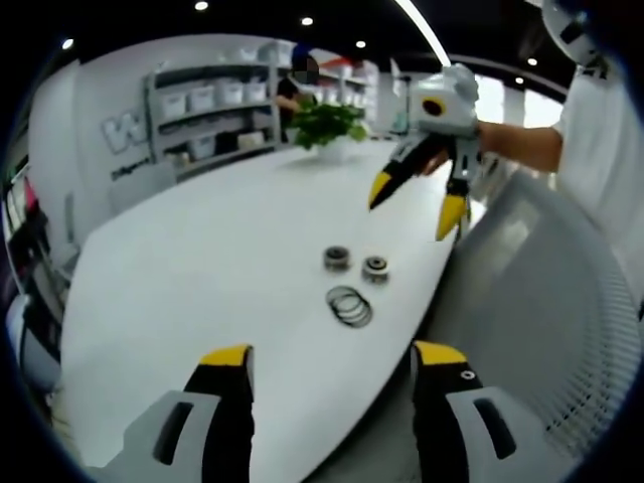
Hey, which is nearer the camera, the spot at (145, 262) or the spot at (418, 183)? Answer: the spot at (145, 262)
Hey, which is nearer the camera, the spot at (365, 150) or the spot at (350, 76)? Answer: the spot at (365, 150)
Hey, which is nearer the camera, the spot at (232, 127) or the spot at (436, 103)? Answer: the spot at (436, 103)
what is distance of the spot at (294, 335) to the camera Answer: 22.6 cm
